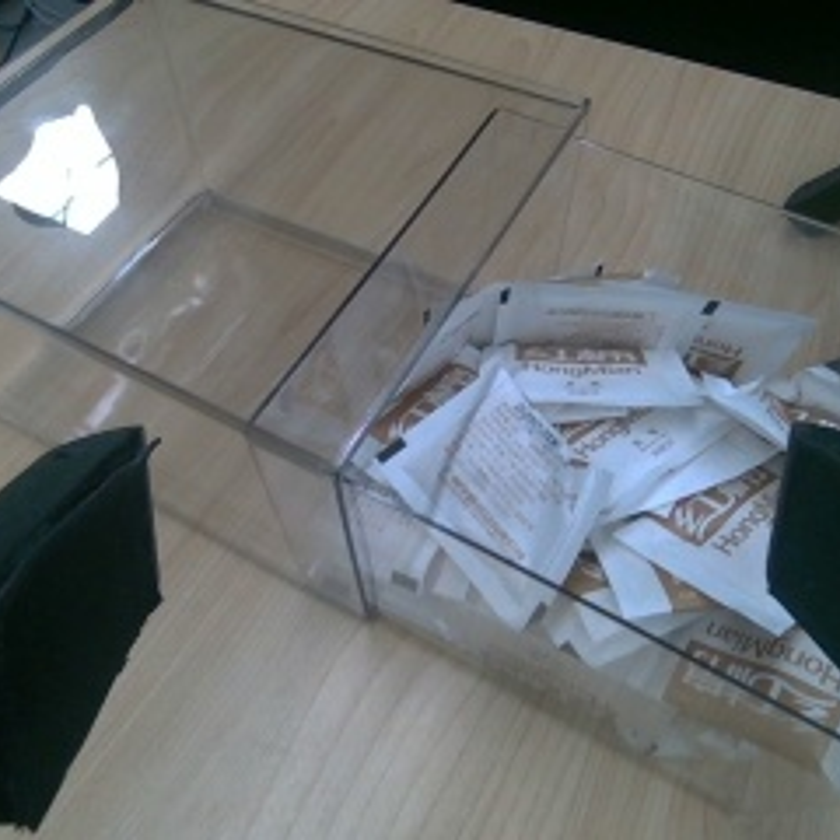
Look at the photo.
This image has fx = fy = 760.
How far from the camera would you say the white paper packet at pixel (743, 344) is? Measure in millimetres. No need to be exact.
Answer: 254
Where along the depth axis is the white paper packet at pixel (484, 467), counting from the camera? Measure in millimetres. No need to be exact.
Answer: 222
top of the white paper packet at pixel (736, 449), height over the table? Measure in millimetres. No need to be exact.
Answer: 63
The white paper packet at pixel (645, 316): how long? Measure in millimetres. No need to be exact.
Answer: 64
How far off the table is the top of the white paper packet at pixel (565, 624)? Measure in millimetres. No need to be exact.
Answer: 82
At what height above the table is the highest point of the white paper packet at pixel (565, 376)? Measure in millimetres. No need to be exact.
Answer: 66
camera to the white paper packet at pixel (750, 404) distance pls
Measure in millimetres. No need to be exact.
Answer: 219
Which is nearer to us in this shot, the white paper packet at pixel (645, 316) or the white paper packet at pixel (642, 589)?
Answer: white paper packet at pixel (642, 589)
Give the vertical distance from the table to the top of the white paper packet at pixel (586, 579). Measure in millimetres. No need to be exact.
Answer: 77
